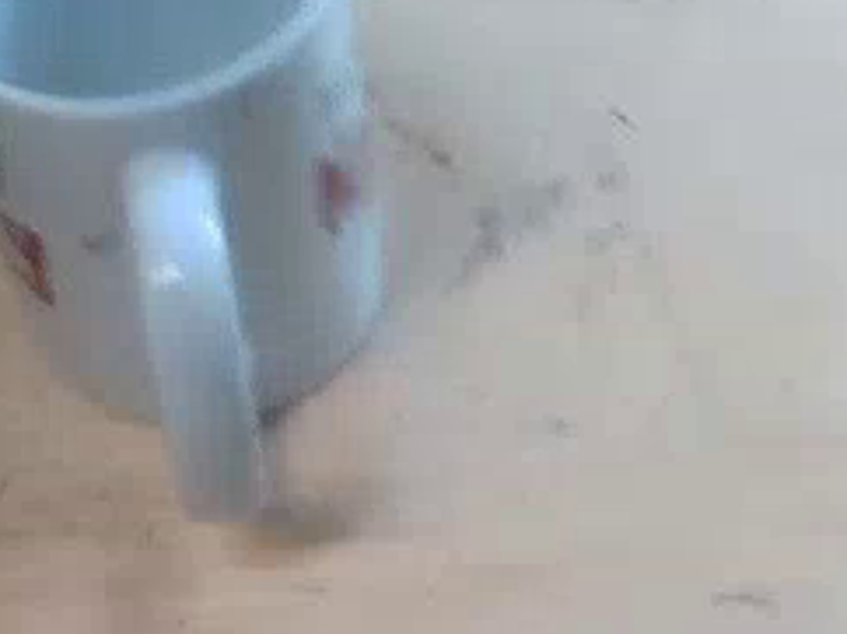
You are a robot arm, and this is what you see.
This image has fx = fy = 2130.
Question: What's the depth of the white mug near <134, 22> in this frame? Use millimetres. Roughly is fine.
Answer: 448

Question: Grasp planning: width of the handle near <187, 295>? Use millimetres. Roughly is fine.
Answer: 16

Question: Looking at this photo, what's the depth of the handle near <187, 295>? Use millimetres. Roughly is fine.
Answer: 368

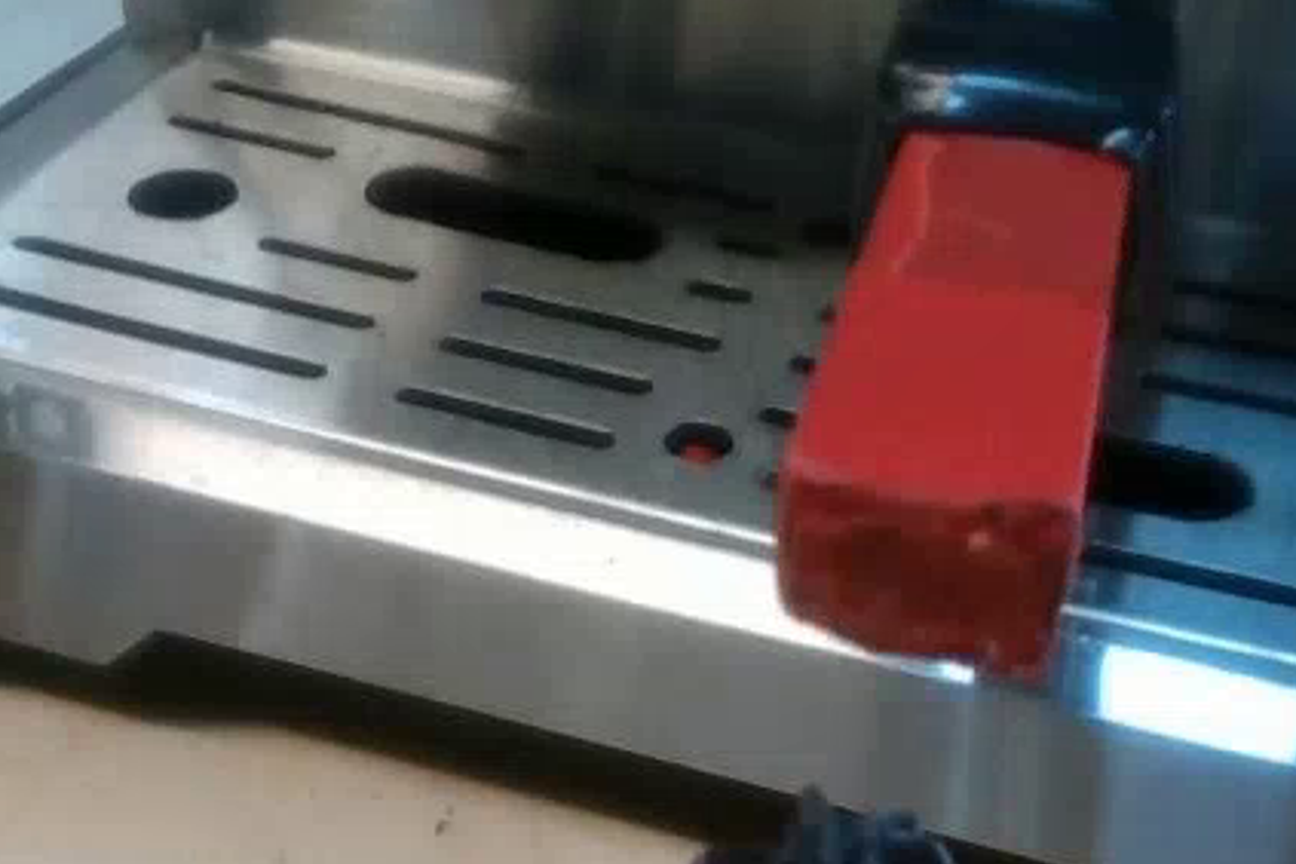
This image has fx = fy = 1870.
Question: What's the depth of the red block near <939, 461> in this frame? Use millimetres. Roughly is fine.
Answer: 133

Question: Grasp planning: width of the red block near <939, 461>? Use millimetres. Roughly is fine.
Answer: 22

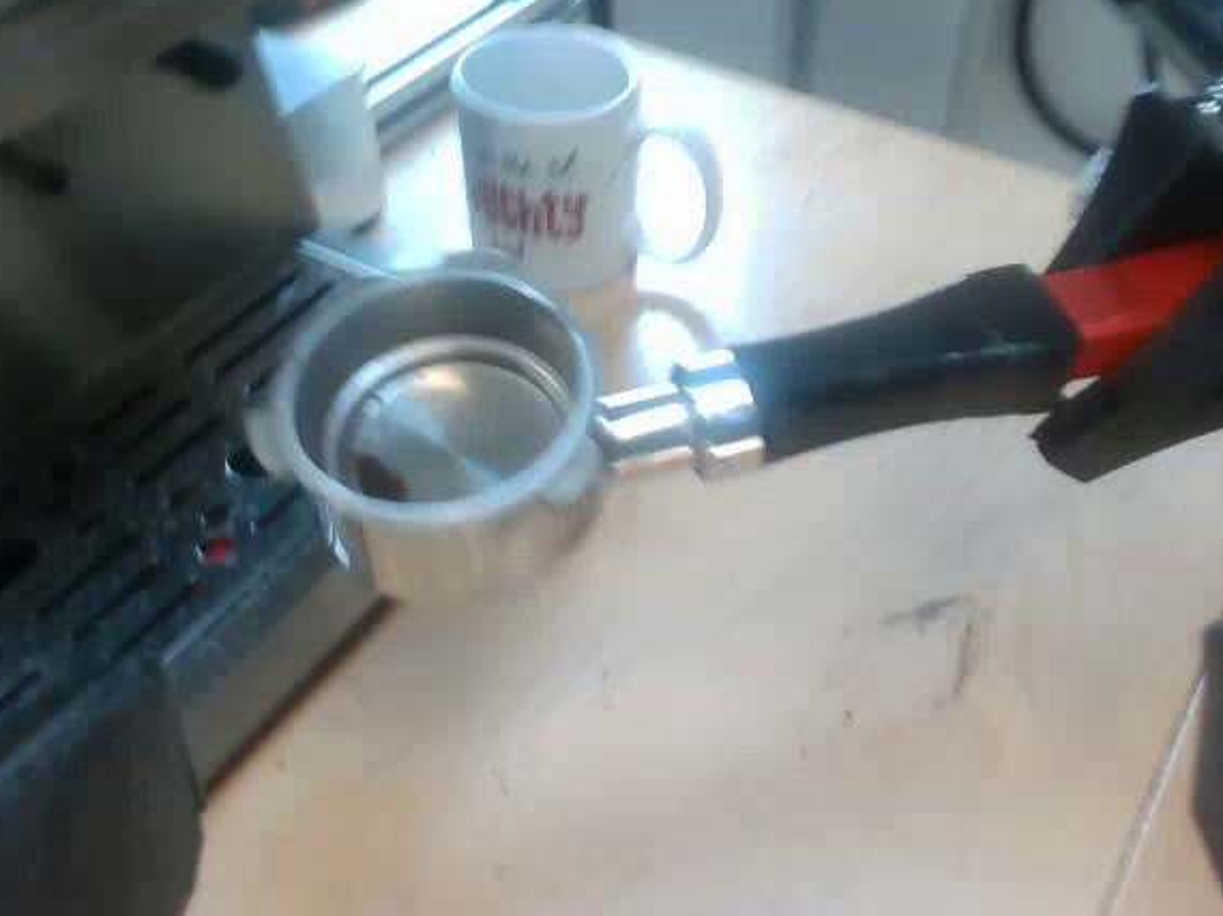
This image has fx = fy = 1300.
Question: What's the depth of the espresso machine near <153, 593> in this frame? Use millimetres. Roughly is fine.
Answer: 402

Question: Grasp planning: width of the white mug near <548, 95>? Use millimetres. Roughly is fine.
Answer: 106

